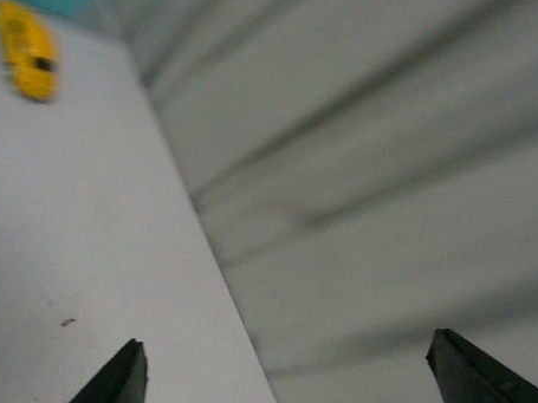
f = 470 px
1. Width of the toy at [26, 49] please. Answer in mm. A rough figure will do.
46 mm.
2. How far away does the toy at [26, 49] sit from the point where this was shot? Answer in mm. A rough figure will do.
396 mm.
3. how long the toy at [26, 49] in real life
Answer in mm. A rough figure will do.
89 mm.
